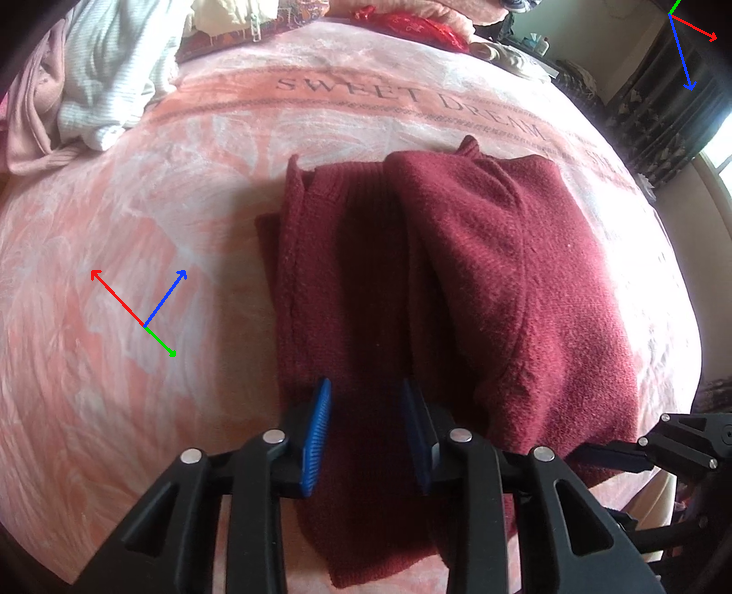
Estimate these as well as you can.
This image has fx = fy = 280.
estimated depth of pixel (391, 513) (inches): 4.2
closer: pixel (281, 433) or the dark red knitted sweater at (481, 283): pixel (281, 433)
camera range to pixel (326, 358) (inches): 5.0
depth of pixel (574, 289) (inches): 5.2
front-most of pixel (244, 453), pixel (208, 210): pixel (244, 453)
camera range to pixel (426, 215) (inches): 5.3
